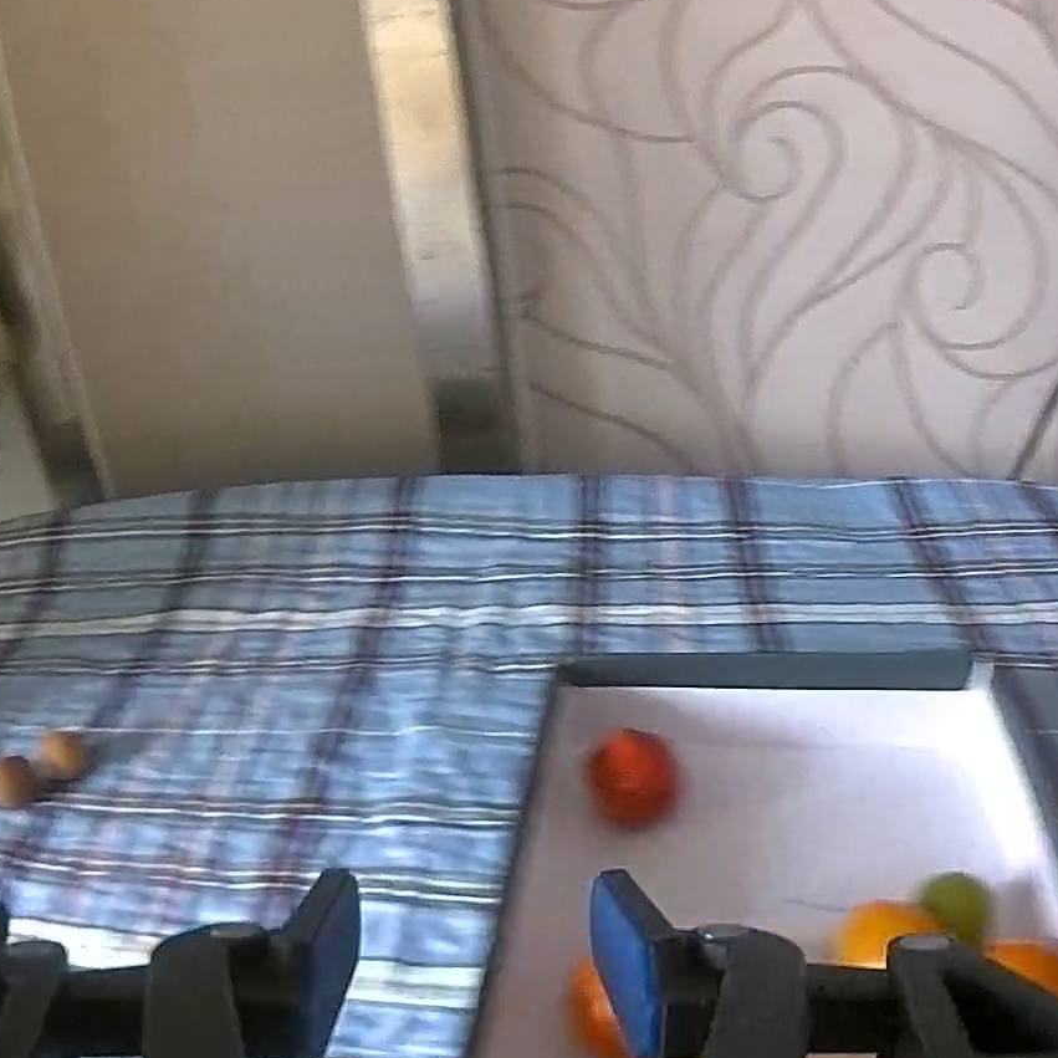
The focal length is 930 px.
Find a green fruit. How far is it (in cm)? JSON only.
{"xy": [952, 898], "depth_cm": 24.1}
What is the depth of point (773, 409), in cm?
63.3
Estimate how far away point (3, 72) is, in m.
0.51
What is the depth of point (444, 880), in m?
0.32
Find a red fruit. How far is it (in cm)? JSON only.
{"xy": [634, 773], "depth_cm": 31.2}
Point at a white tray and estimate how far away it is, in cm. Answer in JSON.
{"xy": [821, 802], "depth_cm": 31.6}
